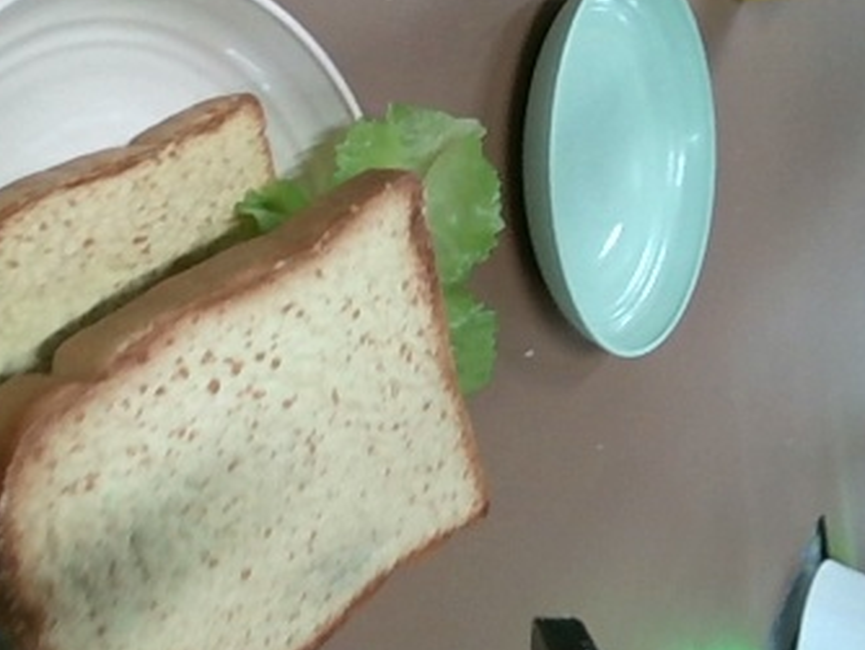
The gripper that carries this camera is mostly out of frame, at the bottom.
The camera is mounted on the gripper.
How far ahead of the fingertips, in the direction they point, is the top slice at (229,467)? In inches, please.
~3.7in
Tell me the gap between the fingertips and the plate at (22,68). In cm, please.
~15.8cm
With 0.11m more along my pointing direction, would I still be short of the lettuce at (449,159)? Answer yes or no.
yes
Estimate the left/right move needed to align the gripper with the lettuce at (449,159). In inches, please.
2.3in right
